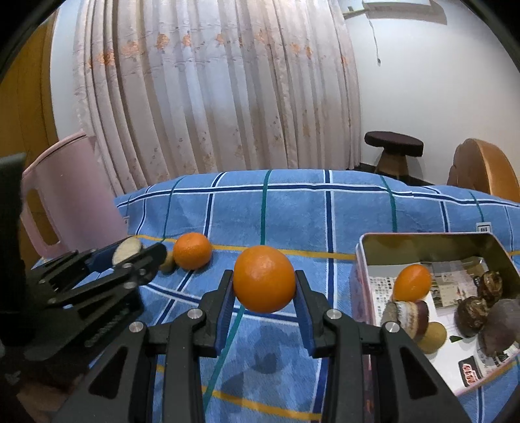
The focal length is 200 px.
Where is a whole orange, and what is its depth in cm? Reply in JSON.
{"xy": [264, 279], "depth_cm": 9.8}
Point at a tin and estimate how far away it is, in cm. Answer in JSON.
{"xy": [422, 239], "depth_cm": 14.9}
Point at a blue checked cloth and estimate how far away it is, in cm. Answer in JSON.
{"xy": [325, 221], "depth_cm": 21.7}
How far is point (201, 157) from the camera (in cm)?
100.1
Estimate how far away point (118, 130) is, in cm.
63.2
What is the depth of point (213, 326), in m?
0.070
